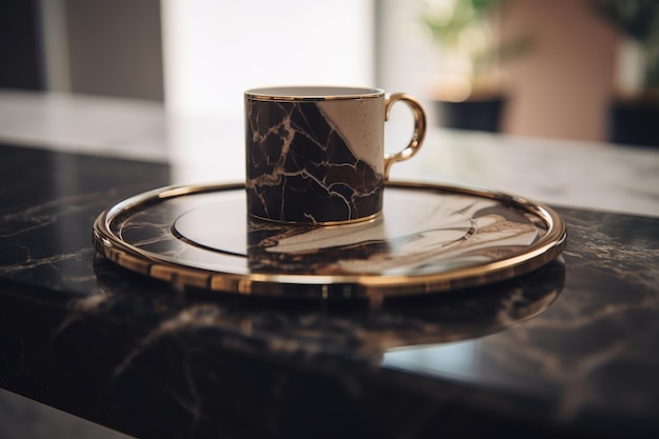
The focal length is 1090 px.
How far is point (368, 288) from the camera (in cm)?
46.7
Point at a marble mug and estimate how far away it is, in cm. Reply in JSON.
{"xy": [320, 152], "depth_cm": 54.3}
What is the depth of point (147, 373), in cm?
47.6
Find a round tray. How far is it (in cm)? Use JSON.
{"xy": [331, 255], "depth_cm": 50.9}
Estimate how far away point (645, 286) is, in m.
0.51
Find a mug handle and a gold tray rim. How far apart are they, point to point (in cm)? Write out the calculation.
Mug handle: pixel (416, 130), depth ≈ 61.0 cm
Gold tray rim: pixel (324, 282), depth ≈ 46.7 cm
Offset in the image plane ≈ 9.3 cm
Depth offset = 61.0 - 46.7 = 14.3 cm
Straight-line distance = sqrt(offset in the image plane^2 + depth offset^2) = sqrt(9.3^2 + 14.3^2) = 17.1 cm
